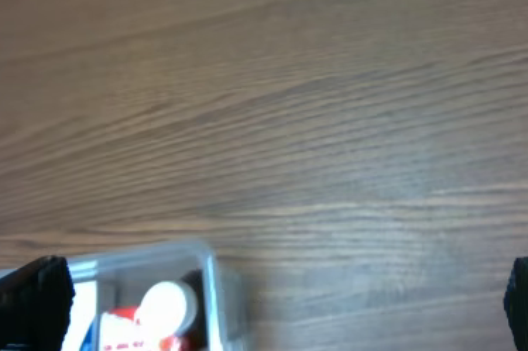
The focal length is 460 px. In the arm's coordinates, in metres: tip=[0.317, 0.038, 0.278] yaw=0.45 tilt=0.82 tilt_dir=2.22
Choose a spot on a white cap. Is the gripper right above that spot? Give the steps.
White cap: pixel (168, 306)
Spot straight below the gripper: (360, 291)
Offset right in the picture ≈ -0.109 m
Offset up in the picture ≈ -0.011 m
Picture right, in the arm's axes = (cos(yaw), sin(yaw)) = (cos(0.45), sin(0.45)) = (0.900, 0.435)
Picture up, in the arm's axes = (-sin(yaw), cos(yaw)) = (-0.435, 0.900)
Move = offset right × picture right + offset up × picture up = -0.109 × (0.900, 0.435) + (-0.011) × (-0.435, 0.900) = (-0.093, -0.057) m
Target = tip + move = (0.317, 0.038) + (-0.093, -0.057) = (0.224, -0.019) m
Length of the move = √((-0.093)² + (-0.057)²) = 0.109 m
Lined up (within 0.02 m)? 0.109 ≥ 0.02, so no
